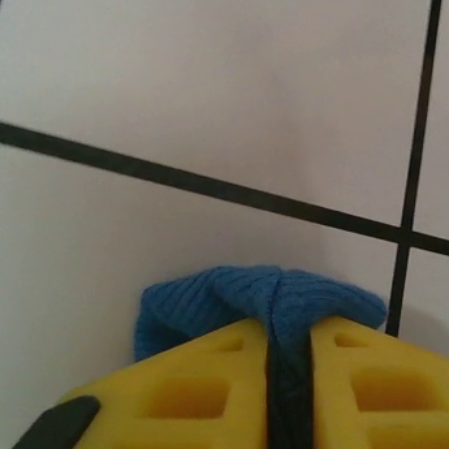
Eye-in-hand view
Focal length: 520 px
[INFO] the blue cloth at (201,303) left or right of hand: Left
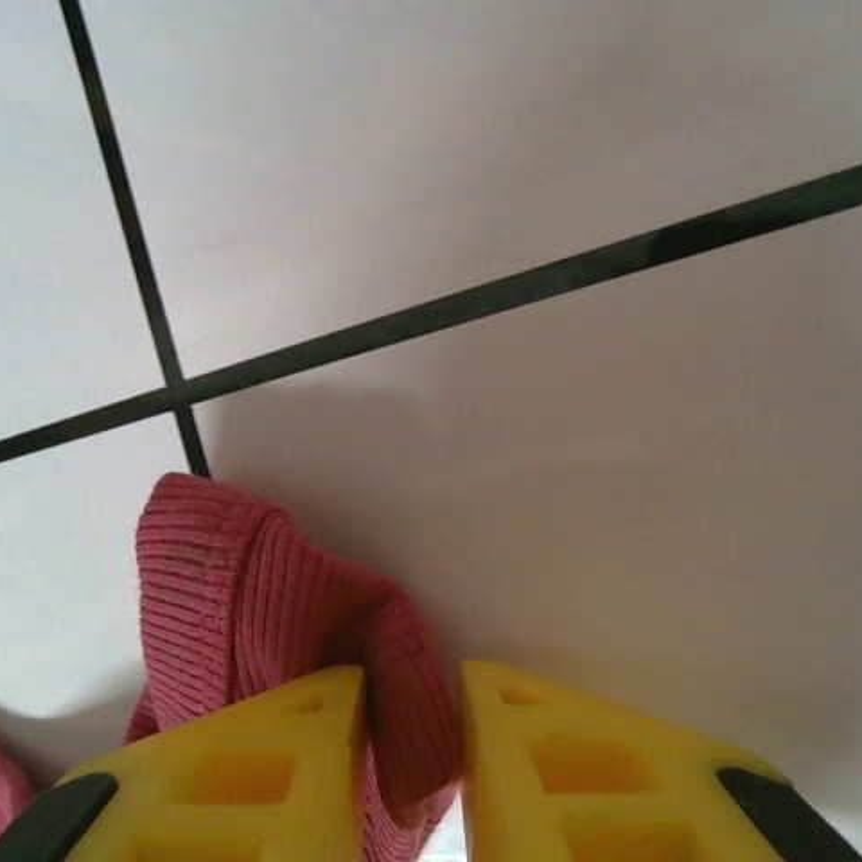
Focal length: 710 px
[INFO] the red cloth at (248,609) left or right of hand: Left
